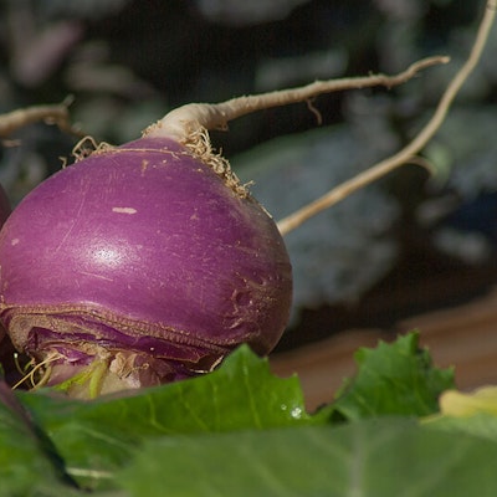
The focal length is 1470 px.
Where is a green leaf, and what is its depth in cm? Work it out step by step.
Position in the image: (165, 414)
Edge pixels: (49, 436), (300, 387)
Apparent size = sqrt((300 - 49)^2 + (436 - 387)^2) = 256 px
Actual size: about 5.8 cm
Depth = focal length * actual size / apparent size = 1470 * 5.8 / 256 = 33.3 cm
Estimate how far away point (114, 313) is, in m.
0.409
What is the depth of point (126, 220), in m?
0.414
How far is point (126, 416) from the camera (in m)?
0.328
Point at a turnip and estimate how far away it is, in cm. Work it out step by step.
Position in the image: (147, 255)
Edge pixels: (20, 348), (441, 57)
Apparent size = sqrt((441 - 20)^2 + (348 - 57)^2) = 512 px
Actual size: about 14.5 cm
Depth = focal length * actual size / apparent size = 1470 * 14.5 / 512 = 41.6 cm
